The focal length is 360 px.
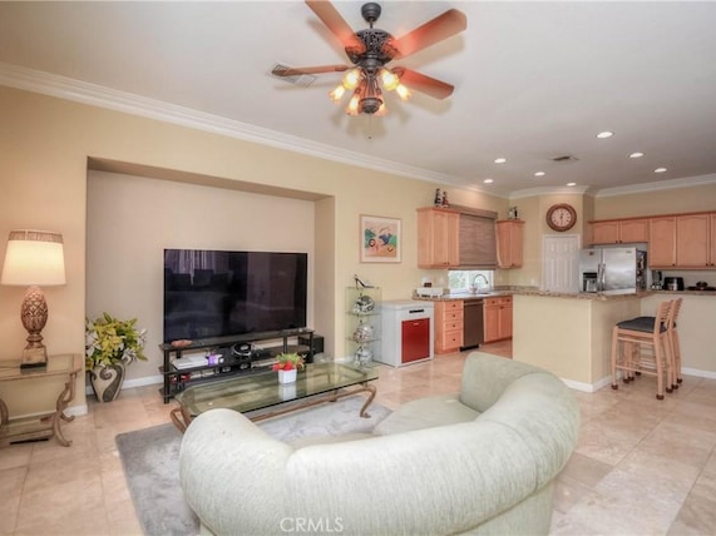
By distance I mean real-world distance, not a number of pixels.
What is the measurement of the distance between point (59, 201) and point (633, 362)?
5.99 m

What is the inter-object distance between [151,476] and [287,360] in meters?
1.15

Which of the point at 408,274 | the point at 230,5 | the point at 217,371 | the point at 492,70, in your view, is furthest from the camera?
the point at 408,274

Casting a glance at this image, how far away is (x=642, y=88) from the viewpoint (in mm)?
3040

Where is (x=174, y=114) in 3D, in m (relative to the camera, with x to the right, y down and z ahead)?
(-1.75, -1.47, 3.46)

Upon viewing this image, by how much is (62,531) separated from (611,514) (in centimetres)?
280

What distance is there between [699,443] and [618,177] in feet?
15.2

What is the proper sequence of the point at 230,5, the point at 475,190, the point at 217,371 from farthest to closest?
the point at 475,190, the point at 217,371, the point at 230,5

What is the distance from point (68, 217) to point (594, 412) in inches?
190

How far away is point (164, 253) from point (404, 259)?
129 inches

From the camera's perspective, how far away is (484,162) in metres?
5.20

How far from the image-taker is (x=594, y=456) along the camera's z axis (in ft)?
8.28

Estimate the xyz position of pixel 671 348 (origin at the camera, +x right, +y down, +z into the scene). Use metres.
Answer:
(3.32, 0.86, 3.88)

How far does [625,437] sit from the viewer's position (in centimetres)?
279

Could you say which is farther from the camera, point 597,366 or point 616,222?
point 616,222

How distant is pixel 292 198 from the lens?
15.9 feet

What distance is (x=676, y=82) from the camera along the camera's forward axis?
116 inches

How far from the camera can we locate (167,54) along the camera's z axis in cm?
259

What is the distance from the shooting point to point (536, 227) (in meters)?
7.00

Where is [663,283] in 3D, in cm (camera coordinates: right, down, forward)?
(524, 27, 629)

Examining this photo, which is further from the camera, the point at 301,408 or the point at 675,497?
the point at 301,408

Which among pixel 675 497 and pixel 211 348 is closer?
pixel 675 497

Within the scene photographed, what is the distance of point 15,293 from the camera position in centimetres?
283
